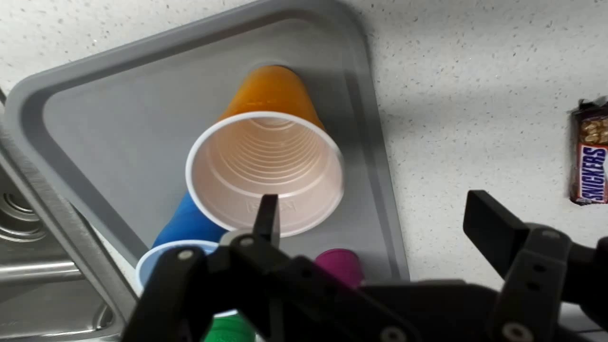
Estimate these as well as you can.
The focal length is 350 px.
What is the depth value of the orange cup at (264, 171)? Round it. Tell me briefly. Answer: Roughly 26 cm.
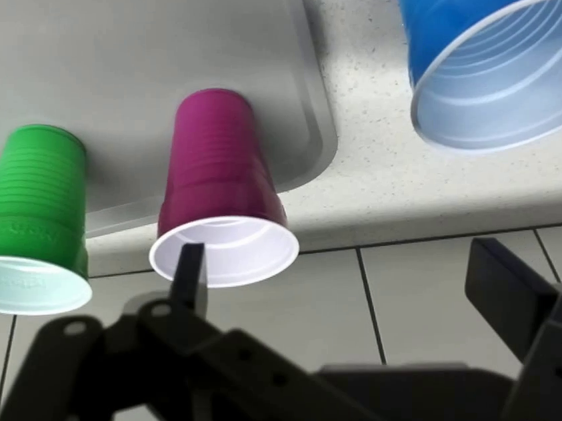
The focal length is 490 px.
What is the depth value of the purple cup at (217, 164)? Round it. Tell me briefly. Answer: Roughly 29 cm.
